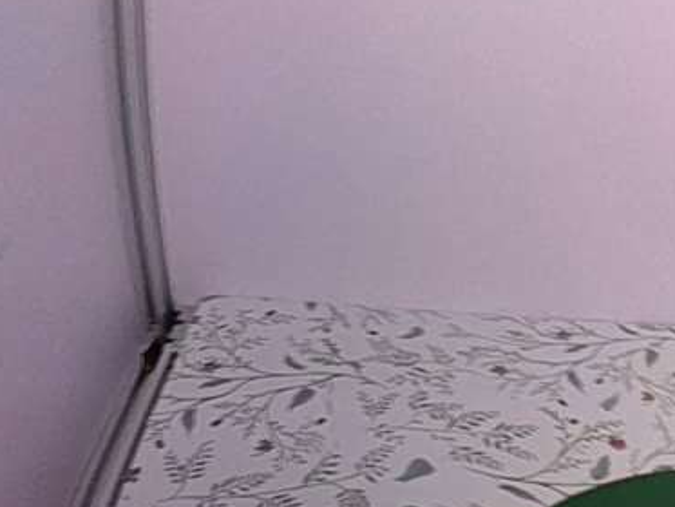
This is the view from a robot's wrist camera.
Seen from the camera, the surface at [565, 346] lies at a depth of 552 millimetres.
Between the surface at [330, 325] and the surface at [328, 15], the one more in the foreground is the surface at [328, 15].
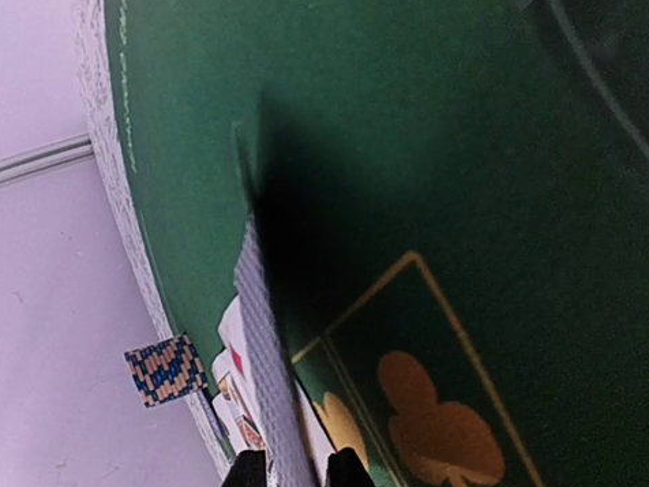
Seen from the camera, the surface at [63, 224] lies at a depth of 615 millimetres.
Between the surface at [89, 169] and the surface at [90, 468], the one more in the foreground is the surface at [90, 468].
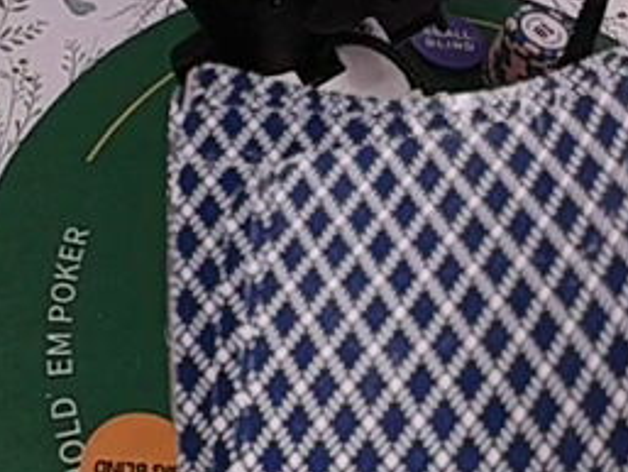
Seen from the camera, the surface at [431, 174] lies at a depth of 68 millimetres.
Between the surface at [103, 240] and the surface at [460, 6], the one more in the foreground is the surface at [103, 240].
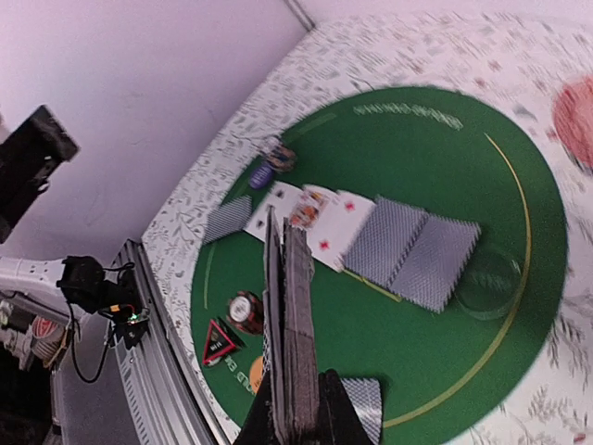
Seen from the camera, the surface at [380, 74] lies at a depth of 451 millimetres.
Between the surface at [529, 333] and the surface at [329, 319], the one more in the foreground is the surface at [529, 333].
